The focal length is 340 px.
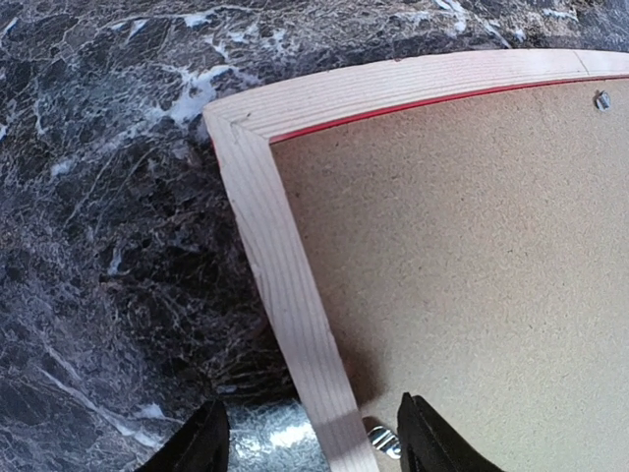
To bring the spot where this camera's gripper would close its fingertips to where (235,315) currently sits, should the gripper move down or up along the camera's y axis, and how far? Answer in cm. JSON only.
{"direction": "up", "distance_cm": 2.8}

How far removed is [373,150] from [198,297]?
0.246 ft

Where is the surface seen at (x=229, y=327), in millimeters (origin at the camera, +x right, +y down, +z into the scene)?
(-25, 30, 107)

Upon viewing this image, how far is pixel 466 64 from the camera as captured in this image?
0.10m

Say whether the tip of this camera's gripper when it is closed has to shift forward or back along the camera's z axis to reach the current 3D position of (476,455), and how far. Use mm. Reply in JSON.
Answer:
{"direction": "back", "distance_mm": 37}

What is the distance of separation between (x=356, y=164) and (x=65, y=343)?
0.398ft

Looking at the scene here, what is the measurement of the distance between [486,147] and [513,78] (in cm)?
3.3

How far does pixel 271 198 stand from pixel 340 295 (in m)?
0.04

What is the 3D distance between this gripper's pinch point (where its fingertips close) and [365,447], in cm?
2.3

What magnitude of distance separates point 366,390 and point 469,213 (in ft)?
0.24

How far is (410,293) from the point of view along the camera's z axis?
0.358 feet

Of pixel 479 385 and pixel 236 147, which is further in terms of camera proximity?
pixel 479 385

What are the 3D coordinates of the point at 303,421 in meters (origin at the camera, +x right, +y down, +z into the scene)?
(-0.001, 0.068, 0.112)

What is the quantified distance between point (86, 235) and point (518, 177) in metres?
0.16

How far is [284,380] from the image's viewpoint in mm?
110

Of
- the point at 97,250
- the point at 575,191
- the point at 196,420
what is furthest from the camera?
the point at 575,191

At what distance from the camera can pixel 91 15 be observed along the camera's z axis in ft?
0.32

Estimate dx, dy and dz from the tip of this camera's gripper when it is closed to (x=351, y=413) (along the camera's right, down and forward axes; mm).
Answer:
(11, -1, 0)

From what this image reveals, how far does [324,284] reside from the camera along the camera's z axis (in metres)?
0.10

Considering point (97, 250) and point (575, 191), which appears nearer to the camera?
point (97, 250)

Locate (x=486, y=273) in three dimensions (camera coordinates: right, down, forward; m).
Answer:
(0.067, 0.014, 0.114)

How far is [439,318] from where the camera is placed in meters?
0.11

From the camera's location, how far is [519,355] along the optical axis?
11.5 cm

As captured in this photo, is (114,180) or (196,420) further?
(114,180)

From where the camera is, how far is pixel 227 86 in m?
0.11

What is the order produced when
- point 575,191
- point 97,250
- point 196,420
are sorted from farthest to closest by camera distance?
point 575,191, point 97,250, point 196,420

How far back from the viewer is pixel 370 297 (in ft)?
0.35
